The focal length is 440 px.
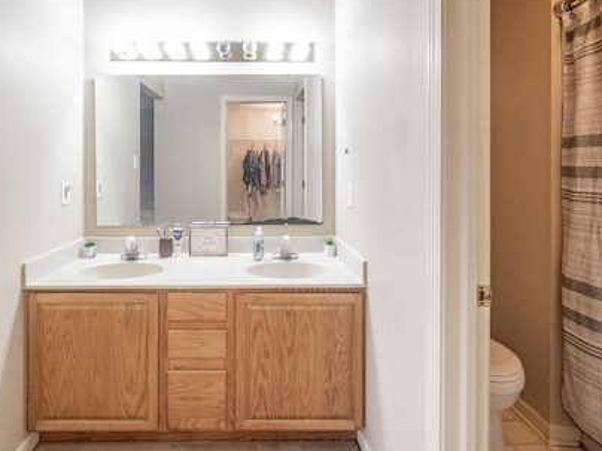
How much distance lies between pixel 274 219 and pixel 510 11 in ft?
5.42

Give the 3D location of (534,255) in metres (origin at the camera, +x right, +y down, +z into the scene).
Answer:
(1.12, 0.14, 2.27)

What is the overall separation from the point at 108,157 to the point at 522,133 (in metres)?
2.22

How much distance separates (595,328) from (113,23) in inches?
110

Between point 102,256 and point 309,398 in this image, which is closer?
point 309,398

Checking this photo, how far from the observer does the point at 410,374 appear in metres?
1.45

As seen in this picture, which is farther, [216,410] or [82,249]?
[82,249]

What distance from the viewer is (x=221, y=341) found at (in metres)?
1.97

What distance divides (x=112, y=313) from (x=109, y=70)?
1417mm

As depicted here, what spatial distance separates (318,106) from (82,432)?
6.73ft

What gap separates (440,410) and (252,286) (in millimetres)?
970

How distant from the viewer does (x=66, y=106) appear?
2200mm

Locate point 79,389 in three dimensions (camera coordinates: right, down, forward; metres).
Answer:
(-0.98, 0.72, 1.92)

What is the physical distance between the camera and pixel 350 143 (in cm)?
220

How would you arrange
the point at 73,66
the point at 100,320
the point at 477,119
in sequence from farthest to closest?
the point at 73,66 → the point at 100,320 → the point at 477,119

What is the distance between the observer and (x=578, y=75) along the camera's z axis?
199 cm

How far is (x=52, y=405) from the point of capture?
1912 mm

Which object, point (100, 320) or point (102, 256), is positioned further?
point (102, 256)

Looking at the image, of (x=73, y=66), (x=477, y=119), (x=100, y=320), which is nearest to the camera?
(x=477, y=119)

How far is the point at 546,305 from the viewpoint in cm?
221

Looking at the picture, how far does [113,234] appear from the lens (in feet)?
8.21

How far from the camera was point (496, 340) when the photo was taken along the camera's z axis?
2.61 metres

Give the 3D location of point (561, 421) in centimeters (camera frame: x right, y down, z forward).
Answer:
(117, 89, 219)
